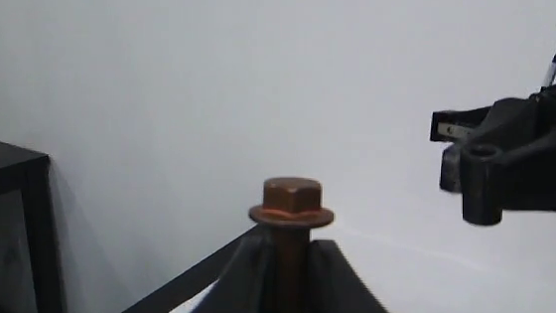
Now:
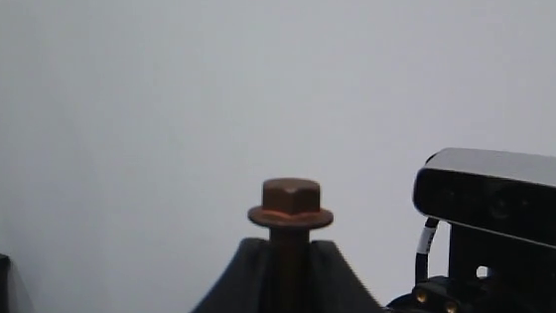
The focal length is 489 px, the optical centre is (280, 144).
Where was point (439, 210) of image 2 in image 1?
moved
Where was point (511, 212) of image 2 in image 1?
moved
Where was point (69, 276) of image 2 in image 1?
[110, 174]
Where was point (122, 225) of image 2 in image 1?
[159, 127]
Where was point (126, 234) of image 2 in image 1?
[164, 135]
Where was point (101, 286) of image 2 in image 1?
[142, 184]
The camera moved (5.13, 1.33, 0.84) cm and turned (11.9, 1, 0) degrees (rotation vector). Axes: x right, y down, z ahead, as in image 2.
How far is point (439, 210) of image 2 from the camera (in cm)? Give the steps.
Same point in image 1: it moved, so can't triangulate
Depth ≈ 20.2 cm
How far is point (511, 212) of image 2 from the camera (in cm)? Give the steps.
Same point in image 1: it moved, so can't triangulate
Depth ≈ 17.8 cm
